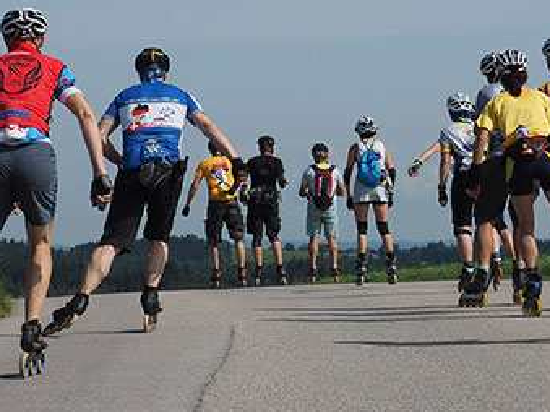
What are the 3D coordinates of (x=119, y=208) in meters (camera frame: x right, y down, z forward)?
(-1.27, 0.02, 12.69)

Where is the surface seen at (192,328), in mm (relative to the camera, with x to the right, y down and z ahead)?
(-703, 1044, 13244)

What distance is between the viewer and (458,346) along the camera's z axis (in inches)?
428

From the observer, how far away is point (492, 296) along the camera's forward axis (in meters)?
17.0

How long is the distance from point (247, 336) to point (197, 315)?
109 inches

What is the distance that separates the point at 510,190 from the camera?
1321 centimetres

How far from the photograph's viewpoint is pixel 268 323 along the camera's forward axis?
1363 cm

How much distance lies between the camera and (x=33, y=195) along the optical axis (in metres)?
9.94

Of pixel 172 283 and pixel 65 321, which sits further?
pixel 172 283

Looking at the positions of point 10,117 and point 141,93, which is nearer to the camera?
point 10,117

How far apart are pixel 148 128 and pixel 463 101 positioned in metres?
4.98

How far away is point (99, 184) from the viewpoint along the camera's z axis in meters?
10.6

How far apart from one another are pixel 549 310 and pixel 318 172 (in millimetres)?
10344

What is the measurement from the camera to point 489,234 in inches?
570

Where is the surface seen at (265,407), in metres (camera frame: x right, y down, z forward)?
(-0.05, 1.05, 8.05)

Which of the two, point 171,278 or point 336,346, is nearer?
point 336,346

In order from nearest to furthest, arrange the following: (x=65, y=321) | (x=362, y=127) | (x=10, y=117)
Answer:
(x=10, y=117) < (x=65, y=321) < (x=362, y=127)

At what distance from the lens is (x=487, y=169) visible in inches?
558

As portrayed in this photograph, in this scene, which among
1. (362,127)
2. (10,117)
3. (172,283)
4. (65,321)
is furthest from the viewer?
(172,283)

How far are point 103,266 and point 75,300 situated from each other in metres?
0.39

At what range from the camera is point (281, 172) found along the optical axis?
81.7 feet

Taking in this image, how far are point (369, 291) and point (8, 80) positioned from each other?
10.3 meters

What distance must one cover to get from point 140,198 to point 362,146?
9.31m
